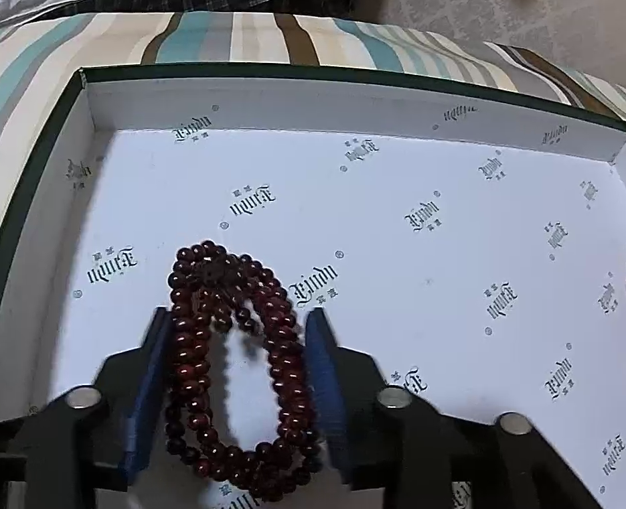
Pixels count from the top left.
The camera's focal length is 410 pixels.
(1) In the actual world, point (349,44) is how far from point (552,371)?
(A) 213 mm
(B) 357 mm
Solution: (A)
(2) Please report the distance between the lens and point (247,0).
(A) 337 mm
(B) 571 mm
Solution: (B)
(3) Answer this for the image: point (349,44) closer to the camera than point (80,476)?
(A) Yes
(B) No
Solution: (B)
